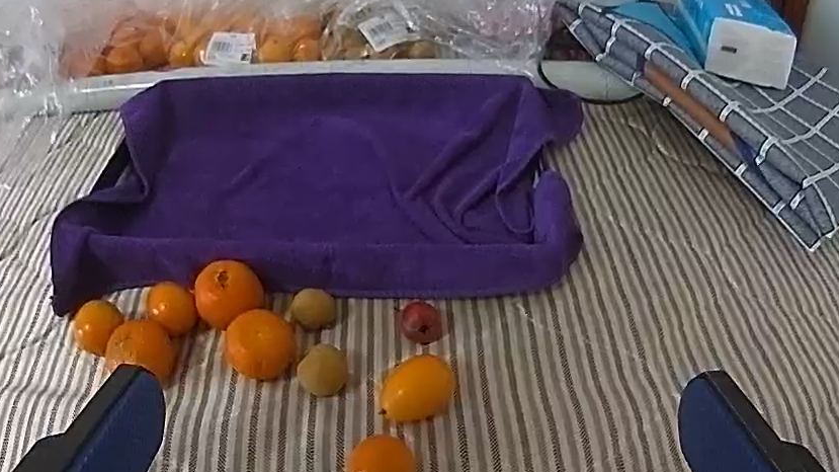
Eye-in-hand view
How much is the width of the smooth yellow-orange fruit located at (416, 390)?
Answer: Just about 1.6 inches.
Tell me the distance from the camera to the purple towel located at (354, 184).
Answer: I'd estimate 18.1 inches.
